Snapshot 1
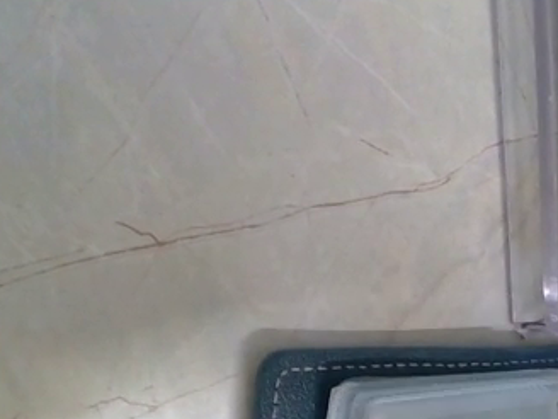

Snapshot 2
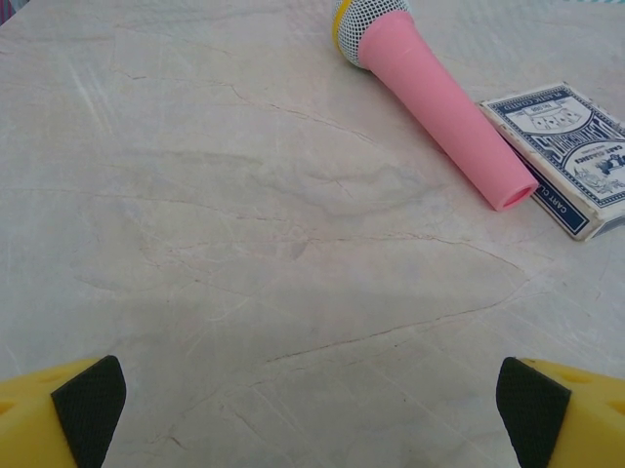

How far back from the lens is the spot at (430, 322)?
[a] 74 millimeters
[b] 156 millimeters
b
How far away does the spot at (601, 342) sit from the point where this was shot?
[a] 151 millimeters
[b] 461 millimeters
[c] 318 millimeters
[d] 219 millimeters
a
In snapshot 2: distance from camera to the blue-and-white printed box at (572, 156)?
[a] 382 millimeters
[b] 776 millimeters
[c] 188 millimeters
c
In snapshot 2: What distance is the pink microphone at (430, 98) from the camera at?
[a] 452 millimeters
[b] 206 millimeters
b
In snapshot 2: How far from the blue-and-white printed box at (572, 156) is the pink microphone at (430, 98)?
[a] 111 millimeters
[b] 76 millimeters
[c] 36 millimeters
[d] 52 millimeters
b
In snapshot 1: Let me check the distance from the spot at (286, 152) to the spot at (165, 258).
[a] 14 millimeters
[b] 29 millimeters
b
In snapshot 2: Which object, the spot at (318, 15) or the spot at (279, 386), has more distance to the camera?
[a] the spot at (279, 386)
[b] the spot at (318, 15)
b
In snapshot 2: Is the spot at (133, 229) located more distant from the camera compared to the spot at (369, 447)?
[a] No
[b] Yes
b
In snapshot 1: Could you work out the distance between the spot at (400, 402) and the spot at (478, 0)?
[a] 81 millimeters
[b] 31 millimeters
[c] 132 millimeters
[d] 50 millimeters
a
